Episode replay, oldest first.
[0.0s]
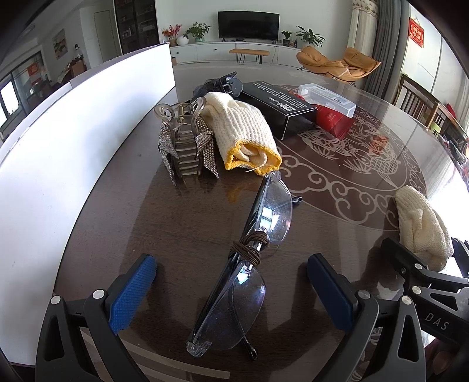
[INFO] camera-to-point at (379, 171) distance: 16.6 cm
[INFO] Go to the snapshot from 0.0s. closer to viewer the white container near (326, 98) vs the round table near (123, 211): the round table
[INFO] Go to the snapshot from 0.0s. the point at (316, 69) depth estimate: 123.3 cm
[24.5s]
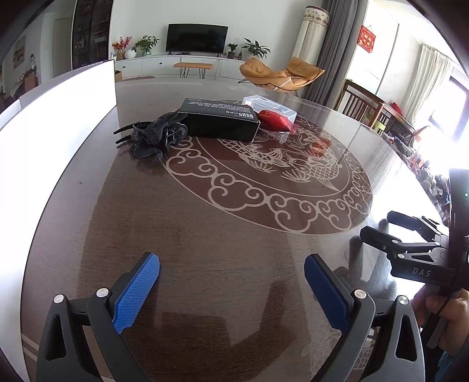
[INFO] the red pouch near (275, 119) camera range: 24.0 cm
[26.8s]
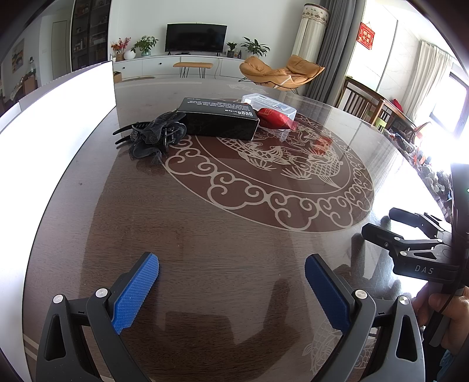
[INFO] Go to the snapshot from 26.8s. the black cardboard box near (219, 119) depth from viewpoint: 20.6 cm
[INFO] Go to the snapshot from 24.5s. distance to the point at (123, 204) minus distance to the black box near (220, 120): -6.6 cm
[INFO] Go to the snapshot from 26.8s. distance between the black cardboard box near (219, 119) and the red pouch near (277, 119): 9.0 cm
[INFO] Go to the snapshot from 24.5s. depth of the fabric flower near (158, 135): 16.6 cm
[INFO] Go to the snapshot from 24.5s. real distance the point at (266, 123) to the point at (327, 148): 13.1 cm
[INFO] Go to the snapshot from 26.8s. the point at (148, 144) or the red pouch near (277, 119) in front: the point at (148, 144)
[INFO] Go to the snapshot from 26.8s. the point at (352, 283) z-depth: 12.3 cm
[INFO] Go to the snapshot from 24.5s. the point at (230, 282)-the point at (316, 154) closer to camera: the point at (230, 282)
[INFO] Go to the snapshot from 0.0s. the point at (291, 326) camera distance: 8.9 cm
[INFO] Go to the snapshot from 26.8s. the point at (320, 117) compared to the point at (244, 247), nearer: the point at (244, 247)
